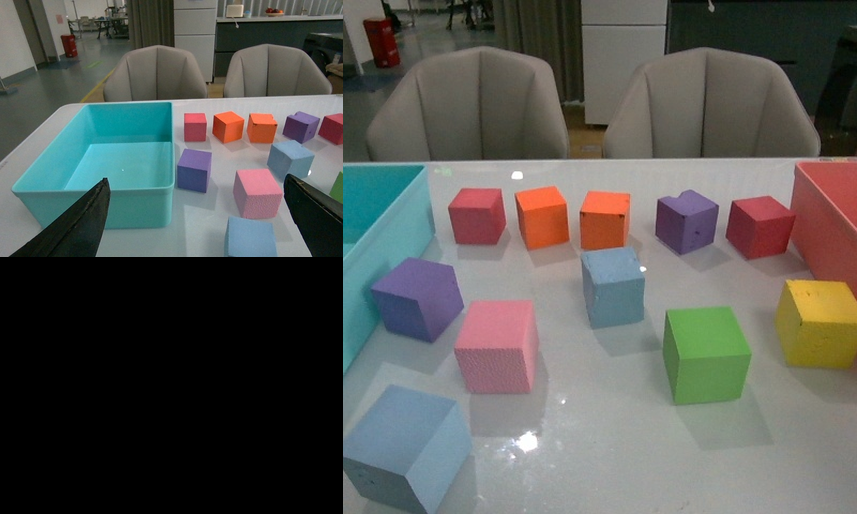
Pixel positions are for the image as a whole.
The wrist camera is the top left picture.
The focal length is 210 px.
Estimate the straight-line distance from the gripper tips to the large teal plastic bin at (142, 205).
9.5 inches
